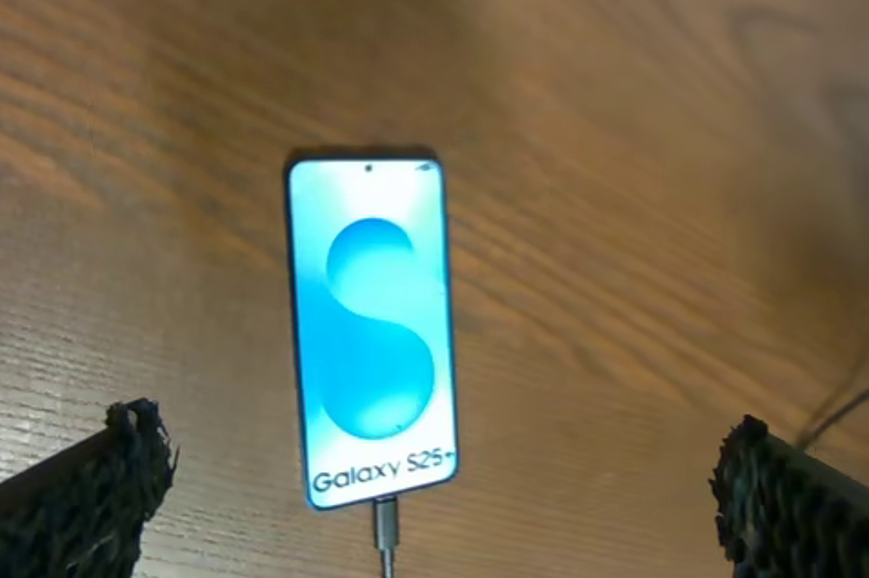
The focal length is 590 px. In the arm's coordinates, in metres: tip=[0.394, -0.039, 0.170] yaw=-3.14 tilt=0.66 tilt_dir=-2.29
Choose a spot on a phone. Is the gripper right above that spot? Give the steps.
Phone: at (366, 202)
Where the gripper would land: (251, 335)
Error right in the image ≈ 0.047 m
Error up in the image ≈ 0.059 m
Image right, in the arm's axes = (cos(yaw), sin(yaw)) = (cos(-3.14), sin(-3.14)) = (-1.000, -0.002)
Image up, in the arm's axes = (-sin(yaw), cos(yaw)) = (0.002, -1.000)
Move = error right * image right + error up * image up = 0.047 * (-1.000, -0.002) + 0.059 * (0.002, -1.000) = (-0.047, -0.059) m
New position = tip + move = (0.394, -0.039) + (-0.047, -0.059) = (0.347, -0.098) m
Distance to move = sqrt((-0.047)^2 + (-0.059)^2) = 0.075 m
Lined up (within 0.02 m)? 0.075 >= 0.02, so no
